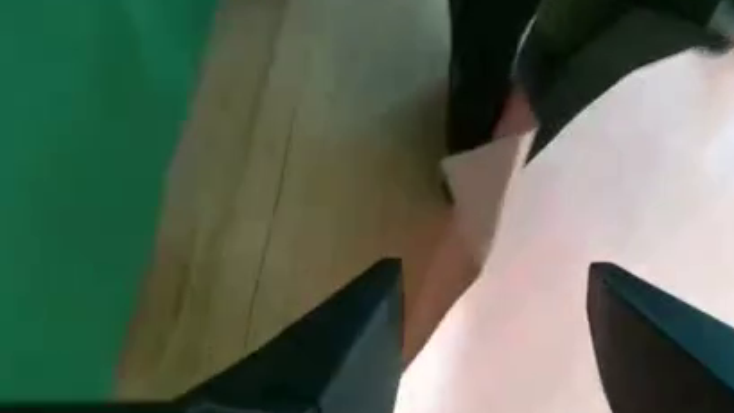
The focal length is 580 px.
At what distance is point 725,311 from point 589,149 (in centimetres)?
9.2

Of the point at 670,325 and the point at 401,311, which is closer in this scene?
the point at 670,325

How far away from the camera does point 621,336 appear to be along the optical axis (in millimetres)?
85

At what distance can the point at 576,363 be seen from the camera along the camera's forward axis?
184 millimetres

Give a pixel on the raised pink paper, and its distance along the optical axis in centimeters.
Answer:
(659,169), 21.2 centimeters

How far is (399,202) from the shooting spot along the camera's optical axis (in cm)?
16.5

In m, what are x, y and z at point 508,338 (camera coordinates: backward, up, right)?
(-0.175, -0.040, 0.043)

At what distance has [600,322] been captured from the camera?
95 mm

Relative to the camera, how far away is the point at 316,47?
16.0 centimetres

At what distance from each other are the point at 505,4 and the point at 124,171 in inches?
3.65

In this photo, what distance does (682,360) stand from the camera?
0.224 ft

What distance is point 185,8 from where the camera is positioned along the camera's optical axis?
14.6cm

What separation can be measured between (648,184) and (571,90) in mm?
89

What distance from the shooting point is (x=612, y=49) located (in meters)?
0.131

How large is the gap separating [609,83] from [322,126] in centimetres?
7.5

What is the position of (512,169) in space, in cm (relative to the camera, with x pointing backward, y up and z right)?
(-15.4, 1.0, 3.9)

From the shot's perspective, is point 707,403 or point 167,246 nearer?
point 707,403

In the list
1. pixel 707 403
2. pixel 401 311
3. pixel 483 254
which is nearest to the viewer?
pixel 707 403
